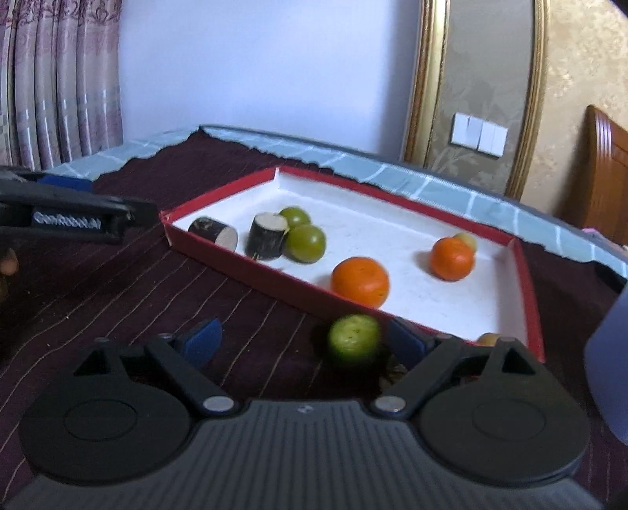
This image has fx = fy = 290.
Query: Give the depth of the surface at <391, 379> relative to the camera. Answer in a sentence.
Result: The distance between the camera and the surface at <391, 379> comes out to 14.5 centimetres.
Query: Give the depth of the surface at <484, 358> relative to the camera. Answer in a sentence.
Result: The distance between the camera and the surface at <484, 358> comes out to 7.4 centimetres.
Query: Give the depth of the surface at <334, 255> relative to the camera. Answer in a sentence.
Result: The distance between the camera and the surface at <334, 255> comes out to 27.3 centimetres.
Query: Give the depth of the surface at <451, 222> relative to the camera. Answer in a sentence.
Result: The distance between the camera and the surface at <451, 222> comes out to 30.2 centimetres.
Query: Give the depth of the surface at <351, 233> relative to the camera. Answer in a sentence.
Result: The distance between the camera and the surface at <351, 233> comes out to 31.0 centimetres.
Query: Give the depth of the surface at <448, 259> relative to the camera. Answer in a sentence.
Result: The distance between the camera and the surface at <448, 259> comes out to 23.7 centimetres.
Query: Work out how far the surface at <484, 76> is from the camera's viewpoint. Answer in a sentence.
Result: The surface at <484, 76> appears at a camera distance of 61.2 centimetres.
Query: Please compute the straight-line distance between the surface at <448, 259> and the surface at <391, 379>. Answer in a sentence.
Result: From the surface at <448, 259> to the surface at <391, 379> it is 13.7 centimetres.
